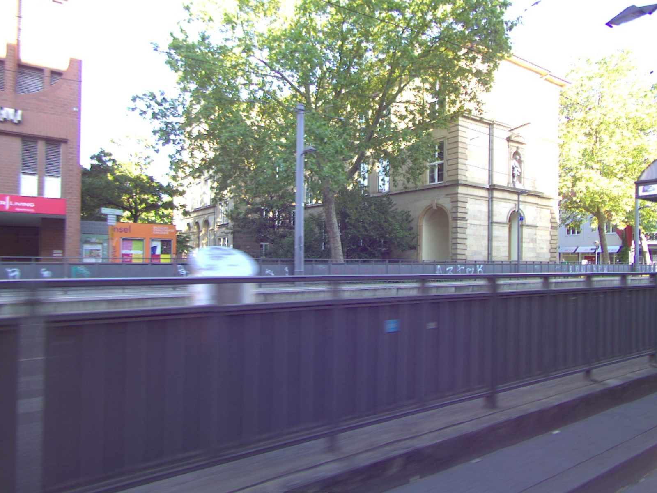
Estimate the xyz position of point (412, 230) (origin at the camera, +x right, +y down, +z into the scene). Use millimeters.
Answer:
(5973, -1094, 29285)

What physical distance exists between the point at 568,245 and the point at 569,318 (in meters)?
61.2

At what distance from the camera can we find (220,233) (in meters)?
40.7

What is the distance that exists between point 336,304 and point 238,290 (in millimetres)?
9211

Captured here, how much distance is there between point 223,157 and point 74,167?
7.28 metres

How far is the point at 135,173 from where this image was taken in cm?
2646

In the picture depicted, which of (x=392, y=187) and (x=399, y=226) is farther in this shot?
(x=392, y=187)

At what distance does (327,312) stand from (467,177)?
74.3ft

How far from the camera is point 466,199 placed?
28.9 m

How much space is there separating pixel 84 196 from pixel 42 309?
2053 cm

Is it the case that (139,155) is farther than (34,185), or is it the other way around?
(139,155)

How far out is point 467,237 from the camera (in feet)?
94.9

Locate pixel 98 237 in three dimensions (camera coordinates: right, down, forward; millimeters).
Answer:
(-12672, -469, 21688)

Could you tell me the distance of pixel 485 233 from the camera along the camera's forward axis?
3006 cm

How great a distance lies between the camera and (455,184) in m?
28.3

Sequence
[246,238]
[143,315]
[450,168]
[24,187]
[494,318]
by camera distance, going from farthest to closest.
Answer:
[246,238] → [450,168] → [24,187] → [143,315] → [494,318]

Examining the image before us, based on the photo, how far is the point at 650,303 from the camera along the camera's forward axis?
4.75m

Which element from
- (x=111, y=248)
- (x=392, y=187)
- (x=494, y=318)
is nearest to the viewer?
(x=494, y=318)

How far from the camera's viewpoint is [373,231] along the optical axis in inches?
1108

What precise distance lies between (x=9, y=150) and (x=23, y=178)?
1218 millimetres

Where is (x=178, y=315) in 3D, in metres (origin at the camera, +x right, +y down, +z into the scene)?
(-3.36, 1.48, 8.87)

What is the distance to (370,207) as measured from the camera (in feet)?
98.8

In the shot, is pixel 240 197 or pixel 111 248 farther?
pixel 111 248
